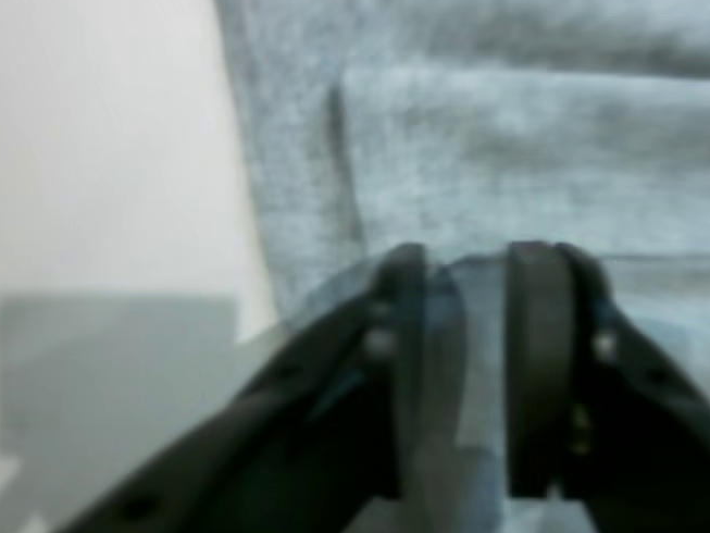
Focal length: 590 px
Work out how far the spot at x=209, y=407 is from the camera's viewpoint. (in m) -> 0.175 meters.
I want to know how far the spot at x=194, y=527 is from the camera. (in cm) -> 6.5 centimeters.
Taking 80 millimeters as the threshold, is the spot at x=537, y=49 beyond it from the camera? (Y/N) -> Y.
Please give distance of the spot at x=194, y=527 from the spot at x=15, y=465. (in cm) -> 14.3 centimeters.
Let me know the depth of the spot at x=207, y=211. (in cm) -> 16.4 centimeters.
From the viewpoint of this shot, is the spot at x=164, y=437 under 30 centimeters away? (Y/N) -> Y.
